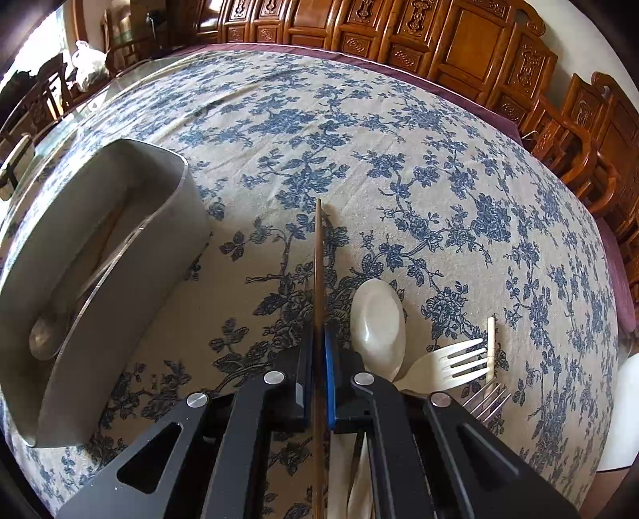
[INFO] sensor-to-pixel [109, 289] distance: 0.08 m
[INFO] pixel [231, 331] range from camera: 0.13 m
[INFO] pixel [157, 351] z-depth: 0.12 m
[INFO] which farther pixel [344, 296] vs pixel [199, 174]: Pixel [199, 174]
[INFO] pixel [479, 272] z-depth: 0.16 m
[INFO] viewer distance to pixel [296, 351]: 0.10 m
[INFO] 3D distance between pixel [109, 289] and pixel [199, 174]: 0.13 m
